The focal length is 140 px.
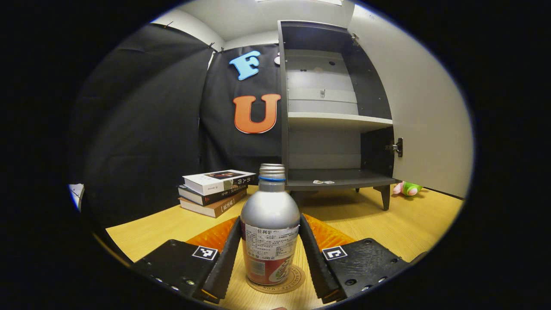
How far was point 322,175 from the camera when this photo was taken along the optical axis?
17.82 inches

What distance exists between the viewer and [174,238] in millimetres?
214

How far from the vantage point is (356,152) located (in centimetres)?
55.9

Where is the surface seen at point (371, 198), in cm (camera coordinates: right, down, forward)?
(42.3, 20.9, 46.2)

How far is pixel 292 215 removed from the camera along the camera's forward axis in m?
0.107

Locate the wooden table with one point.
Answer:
(387, 228)

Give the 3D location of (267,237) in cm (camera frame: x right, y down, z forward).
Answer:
(-0.6, 7.5, 9.4)

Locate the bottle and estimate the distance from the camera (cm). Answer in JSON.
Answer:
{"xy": [270, 224], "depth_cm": 9.6}

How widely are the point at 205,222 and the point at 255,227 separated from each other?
342mm

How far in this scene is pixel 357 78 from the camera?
1.496 feet

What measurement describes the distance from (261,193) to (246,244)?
0.203 feet

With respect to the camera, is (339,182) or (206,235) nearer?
(206,235)

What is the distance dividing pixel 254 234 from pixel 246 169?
72.7 cm

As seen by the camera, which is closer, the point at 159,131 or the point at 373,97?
the point at 373,97

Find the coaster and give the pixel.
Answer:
[297,275]

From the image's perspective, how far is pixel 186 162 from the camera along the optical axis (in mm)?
705

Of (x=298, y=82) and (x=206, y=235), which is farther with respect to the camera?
(x=298, y=82)

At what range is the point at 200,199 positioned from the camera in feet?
1.218

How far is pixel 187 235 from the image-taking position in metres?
0.246

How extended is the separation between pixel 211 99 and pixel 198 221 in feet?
2.744
